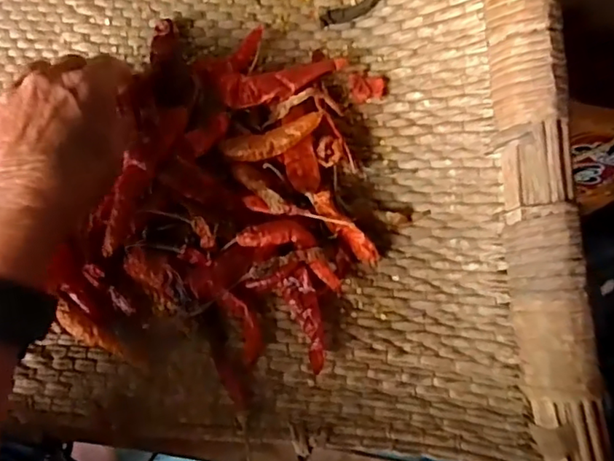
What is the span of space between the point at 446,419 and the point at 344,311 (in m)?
0.086

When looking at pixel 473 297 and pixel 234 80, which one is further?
pixel 234 80

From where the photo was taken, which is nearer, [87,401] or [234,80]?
[87,401]

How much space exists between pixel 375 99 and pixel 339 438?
224 millimetres

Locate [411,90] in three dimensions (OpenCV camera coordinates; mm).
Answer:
(71, -95, 392)

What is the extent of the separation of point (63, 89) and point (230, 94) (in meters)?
0.124

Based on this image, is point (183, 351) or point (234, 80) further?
point (234, 80)

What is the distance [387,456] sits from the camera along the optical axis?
0.332 meters

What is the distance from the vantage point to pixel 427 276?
1.206 feet

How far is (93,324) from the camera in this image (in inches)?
13.56

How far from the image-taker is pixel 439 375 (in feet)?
1.140

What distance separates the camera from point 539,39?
1.098 feet

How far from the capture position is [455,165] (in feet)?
1.214

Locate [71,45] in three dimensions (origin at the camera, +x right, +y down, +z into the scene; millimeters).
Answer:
(-167, -131, 399)

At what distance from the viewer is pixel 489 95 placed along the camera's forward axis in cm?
35.8

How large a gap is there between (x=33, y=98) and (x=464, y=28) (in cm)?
26.6

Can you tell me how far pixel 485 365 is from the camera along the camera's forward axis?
13.50 inches

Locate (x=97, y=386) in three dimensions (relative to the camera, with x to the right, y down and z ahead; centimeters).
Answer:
(-12.2, 9.1, 33.1)

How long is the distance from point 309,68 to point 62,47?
17.6 centimetres

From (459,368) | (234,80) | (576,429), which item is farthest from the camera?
(234,80)

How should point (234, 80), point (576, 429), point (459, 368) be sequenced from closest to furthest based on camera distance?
1. point (576, 429)
2. point (459, 368)
3. point (234, 80)

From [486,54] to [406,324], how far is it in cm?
17.5

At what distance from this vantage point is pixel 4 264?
0.250 metres
